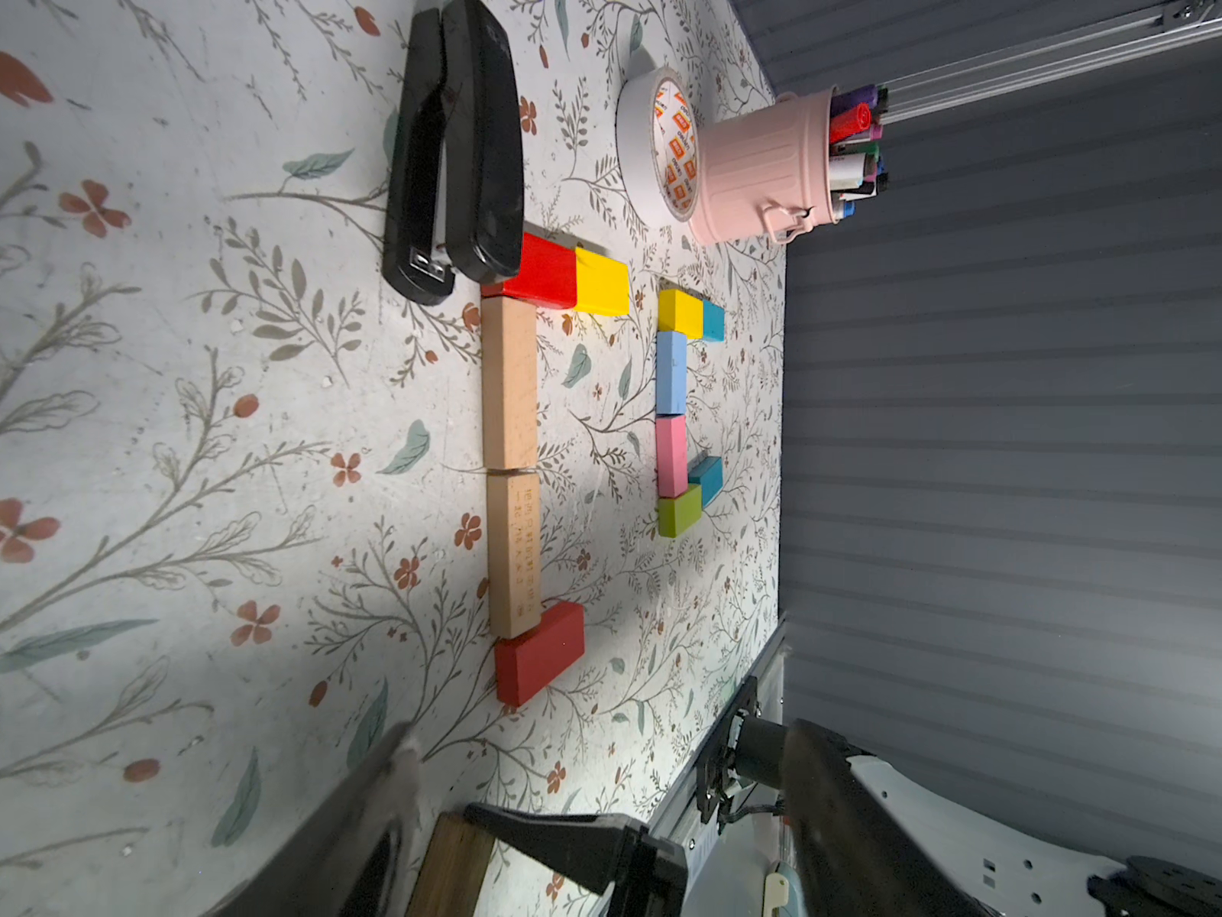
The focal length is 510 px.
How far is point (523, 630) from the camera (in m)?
0.257
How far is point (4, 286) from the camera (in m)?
0.115
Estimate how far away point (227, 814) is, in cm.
15.8
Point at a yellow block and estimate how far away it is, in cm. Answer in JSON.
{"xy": [602, 278], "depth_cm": 30.2}
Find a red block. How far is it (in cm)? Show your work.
Location: (531, 657)
Endpoints: (497, 682), (583, 617)
Size in the image = √((583 - 497)² + (682 - 617)²) = 108 px
Actual size ≈ 6.1 cm
Depth = focal length × actual size / size in the image = 510 × 6.1 / 108 = 28.8 cm
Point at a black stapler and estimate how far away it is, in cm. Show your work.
Location: (460, 97)
Endpoints: (394, 147), (522, 157)
Size in the image = √((522 - 394)² + (157 - 147)²) = 128 px
Actual size ≈ 5.0 cm
Depth = focal length × actual size / size in the image = 510 × 5.0 / 128 = 19.9 cm
